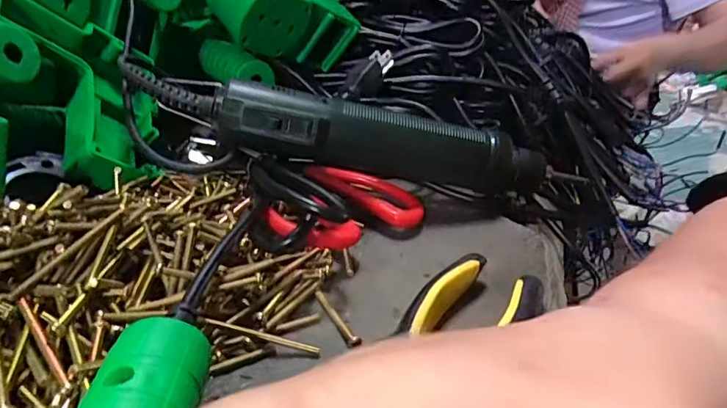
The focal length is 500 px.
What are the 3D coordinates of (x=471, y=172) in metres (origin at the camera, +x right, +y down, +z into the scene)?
(0.071, -0.020, 0.328)

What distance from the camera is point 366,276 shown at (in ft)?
0.908

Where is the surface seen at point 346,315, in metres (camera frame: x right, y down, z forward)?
(-0.008, 0.053, 0.239)

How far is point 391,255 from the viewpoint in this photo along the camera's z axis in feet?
0.969

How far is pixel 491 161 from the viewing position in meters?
0.328

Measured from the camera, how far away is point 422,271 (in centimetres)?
28.1

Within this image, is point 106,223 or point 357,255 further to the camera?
point 357,255

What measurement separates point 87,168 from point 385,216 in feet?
0.578

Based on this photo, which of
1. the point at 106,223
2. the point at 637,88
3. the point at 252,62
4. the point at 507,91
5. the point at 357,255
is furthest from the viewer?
the point at 637,88

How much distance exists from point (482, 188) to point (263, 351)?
0.187m

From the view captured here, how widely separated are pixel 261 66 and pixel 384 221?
16.0cm

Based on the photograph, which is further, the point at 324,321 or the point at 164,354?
the point at 324,321

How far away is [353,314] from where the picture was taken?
24.2 centimetres

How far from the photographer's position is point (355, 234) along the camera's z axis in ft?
0.908

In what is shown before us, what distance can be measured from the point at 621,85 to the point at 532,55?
478mm

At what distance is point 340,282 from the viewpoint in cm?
26.7

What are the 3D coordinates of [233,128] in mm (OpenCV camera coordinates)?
(-75, -44, 291)

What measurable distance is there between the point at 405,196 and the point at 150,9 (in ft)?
0.802

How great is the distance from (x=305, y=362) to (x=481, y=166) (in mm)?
178

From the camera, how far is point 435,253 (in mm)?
299

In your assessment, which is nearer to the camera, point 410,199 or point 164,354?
point 164,354

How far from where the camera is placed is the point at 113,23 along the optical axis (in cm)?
35.4

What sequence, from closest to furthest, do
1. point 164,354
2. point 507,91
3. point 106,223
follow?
point 164,354, point 106,223, point 507,91
